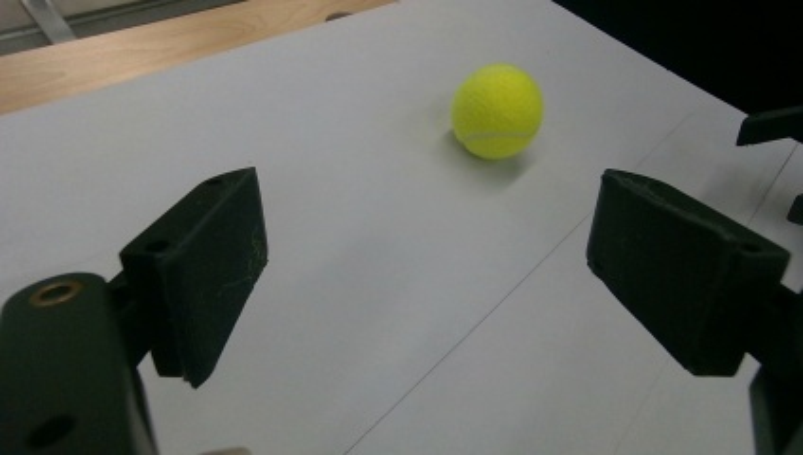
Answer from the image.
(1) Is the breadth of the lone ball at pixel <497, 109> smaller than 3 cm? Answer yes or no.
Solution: no
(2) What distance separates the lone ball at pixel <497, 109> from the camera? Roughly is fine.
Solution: 28 cm
